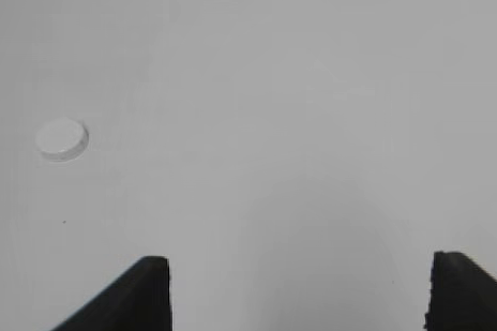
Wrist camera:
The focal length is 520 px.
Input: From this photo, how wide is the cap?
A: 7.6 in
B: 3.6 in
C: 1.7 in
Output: C: 1.7 in
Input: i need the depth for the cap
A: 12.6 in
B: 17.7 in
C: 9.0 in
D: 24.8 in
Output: B: 17.7 in
